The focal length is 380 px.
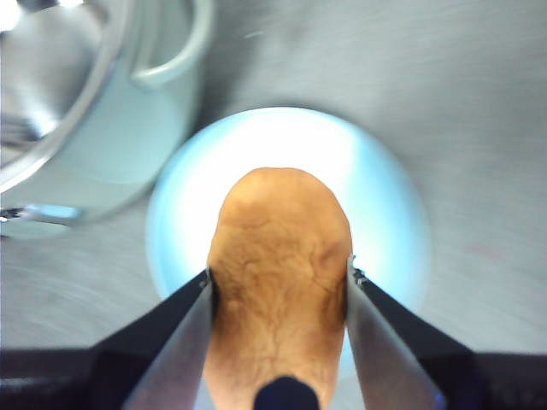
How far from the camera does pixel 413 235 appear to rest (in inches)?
12.41

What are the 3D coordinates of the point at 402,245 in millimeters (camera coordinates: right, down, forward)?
(95, 33, 302)

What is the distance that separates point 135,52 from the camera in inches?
8.11

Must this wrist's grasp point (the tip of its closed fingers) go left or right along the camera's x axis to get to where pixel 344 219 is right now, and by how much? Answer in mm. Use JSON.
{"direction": "right", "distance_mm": 22}

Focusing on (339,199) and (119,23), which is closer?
(119,23)

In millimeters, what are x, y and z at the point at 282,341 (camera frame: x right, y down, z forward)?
(1, 41, 115)

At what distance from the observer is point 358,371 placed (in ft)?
0.368

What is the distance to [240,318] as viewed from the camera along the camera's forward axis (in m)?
0.117

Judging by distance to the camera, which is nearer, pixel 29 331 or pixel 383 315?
pixel 383 315

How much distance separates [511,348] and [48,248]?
396mm

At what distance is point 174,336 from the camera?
89 millimetres

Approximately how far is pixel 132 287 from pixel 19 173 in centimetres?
16.0

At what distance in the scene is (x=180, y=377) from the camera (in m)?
0.096

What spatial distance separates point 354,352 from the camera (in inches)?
4.56

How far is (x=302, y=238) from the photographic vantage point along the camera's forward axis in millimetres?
120

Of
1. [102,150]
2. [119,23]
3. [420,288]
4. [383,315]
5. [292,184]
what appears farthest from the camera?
[420,288]

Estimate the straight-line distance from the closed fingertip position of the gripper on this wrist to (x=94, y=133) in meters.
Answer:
0.141

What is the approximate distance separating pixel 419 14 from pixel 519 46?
8.7 centimetres

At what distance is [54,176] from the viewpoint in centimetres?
20.7

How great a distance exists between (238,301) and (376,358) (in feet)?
0.141

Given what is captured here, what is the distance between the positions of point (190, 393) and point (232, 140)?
0.774 feet

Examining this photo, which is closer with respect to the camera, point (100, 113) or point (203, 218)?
point (100, 113)

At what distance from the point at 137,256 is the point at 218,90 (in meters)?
0.160

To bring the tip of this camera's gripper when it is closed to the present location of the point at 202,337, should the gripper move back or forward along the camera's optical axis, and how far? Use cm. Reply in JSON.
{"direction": "back", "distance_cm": 2.2}

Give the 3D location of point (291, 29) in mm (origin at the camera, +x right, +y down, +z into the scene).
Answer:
(10, -152, 336)

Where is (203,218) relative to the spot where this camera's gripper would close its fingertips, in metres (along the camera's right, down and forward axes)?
(-0.064, -0.014, 0.191)

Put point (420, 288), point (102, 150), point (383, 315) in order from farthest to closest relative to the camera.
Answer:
point (420, 288), point (102, 150), point (383, 315)
